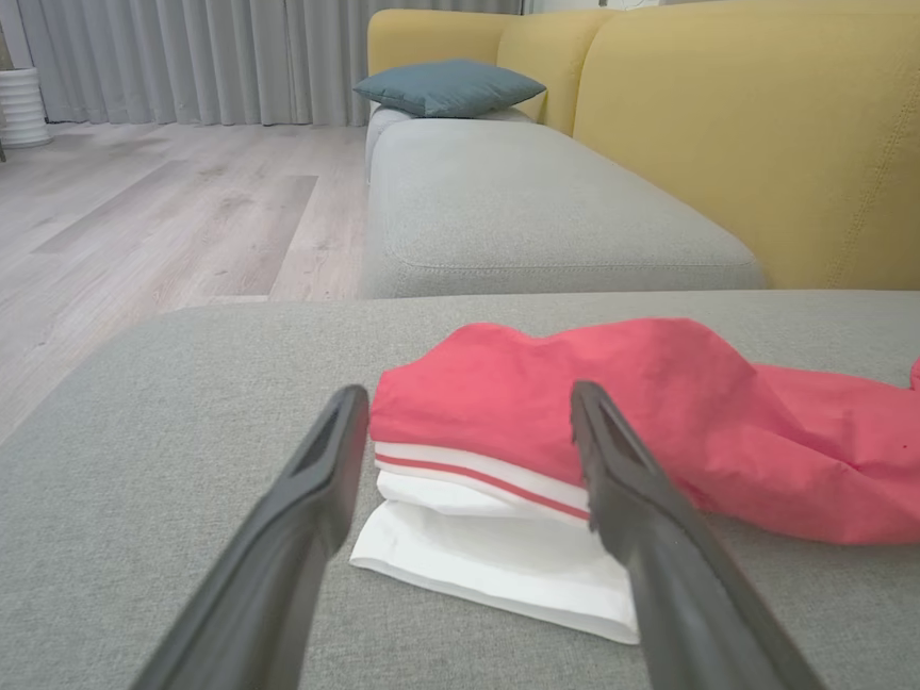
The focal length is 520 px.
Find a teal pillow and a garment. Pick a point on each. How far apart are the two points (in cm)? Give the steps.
Teal pillow: pixel (454, 87), depth ≈ 161.5 cm
Garment: pixel (847, 460), depth ≈ 25.3 cm
Difference in the image plane ≈ 91.5 cm
Depth difference = 161.5 − 25.3 = 136.2 cm
Total distance = √(difference in the image plane² + depth difference²) = √(91.5² + 136.2²) = 164.1 cm
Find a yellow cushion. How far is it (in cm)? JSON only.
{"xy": [852, 121], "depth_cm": 63.7}
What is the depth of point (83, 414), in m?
0.339
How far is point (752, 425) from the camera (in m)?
0.255
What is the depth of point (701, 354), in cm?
25.2
